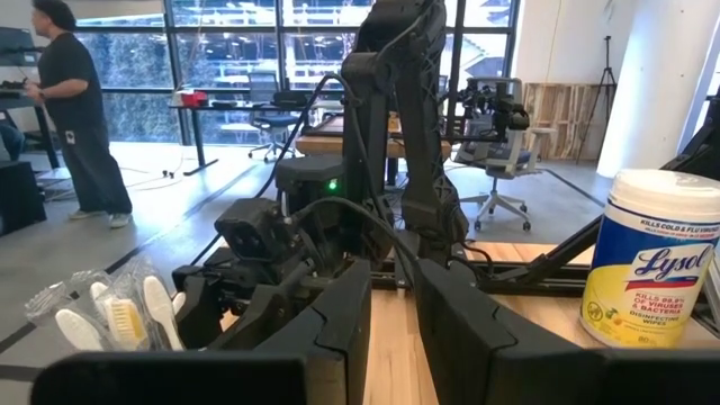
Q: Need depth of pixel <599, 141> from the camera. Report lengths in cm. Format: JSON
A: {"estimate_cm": 446.9}
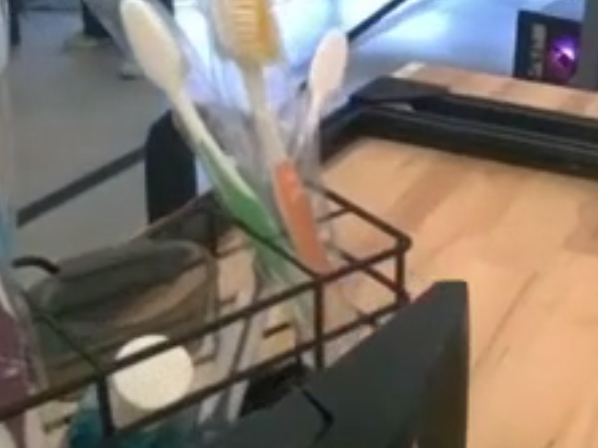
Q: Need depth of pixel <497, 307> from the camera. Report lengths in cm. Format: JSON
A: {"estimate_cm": 45.0}
